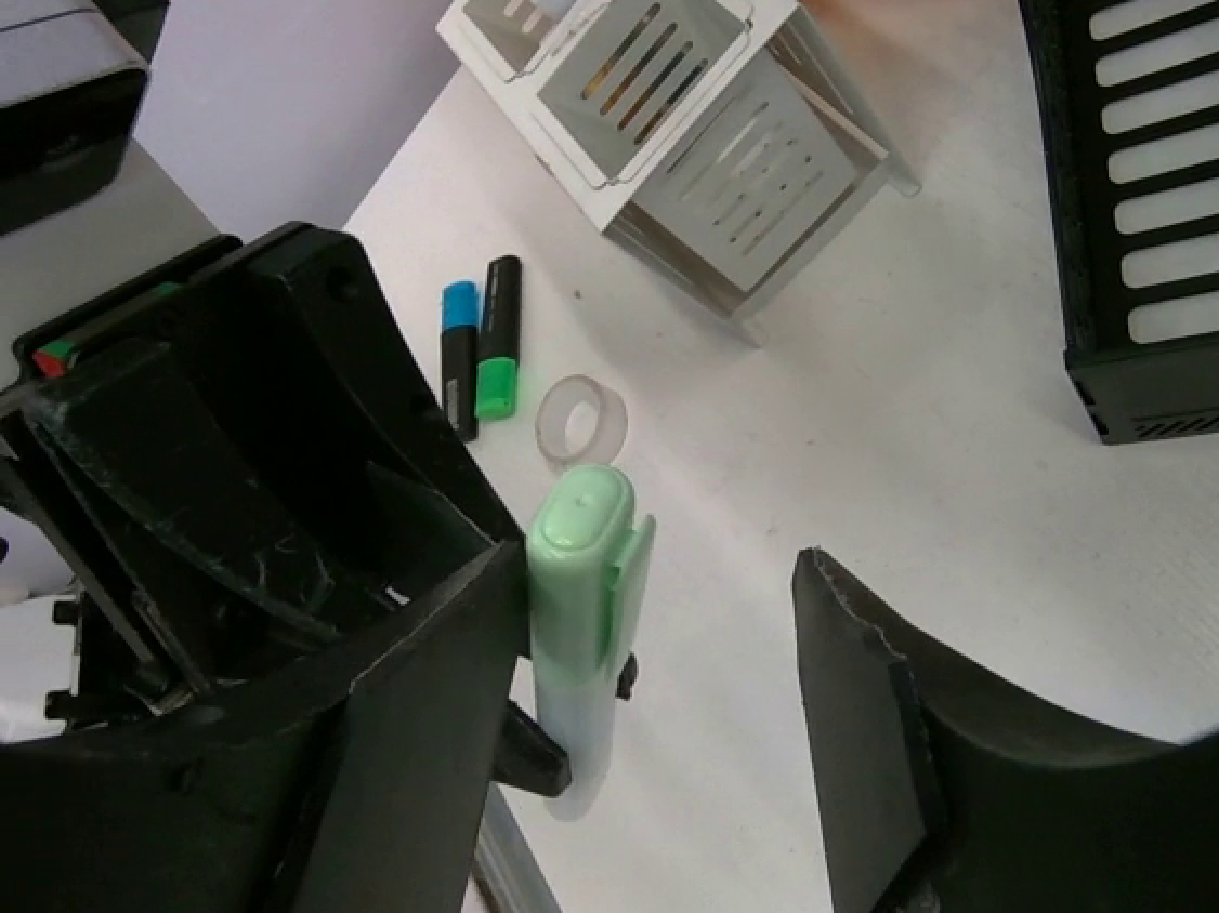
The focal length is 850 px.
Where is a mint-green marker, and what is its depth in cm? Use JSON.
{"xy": [590, 548], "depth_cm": 13.5}
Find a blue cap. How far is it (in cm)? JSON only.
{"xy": [460, 299], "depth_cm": 53.9}
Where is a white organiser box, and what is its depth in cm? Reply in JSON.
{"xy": [689, 107], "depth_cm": 30.8}
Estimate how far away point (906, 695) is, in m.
0.083
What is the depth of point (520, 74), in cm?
36.8
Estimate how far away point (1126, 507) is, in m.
0.320
